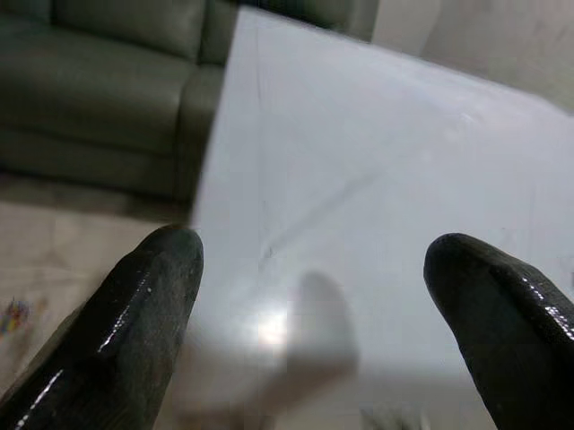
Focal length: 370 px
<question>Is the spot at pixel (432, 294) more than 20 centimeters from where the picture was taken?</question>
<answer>no</answer>
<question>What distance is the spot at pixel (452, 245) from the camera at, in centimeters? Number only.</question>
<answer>9.3</answer>
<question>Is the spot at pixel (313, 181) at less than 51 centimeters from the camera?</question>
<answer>yes</answer>
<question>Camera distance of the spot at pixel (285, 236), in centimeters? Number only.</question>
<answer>17.7</answer>
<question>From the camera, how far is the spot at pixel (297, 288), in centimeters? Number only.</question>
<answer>15.2</answer>
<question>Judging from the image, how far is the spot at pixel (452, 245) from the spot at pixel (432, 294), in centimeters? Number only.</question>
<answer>1.6</answer>
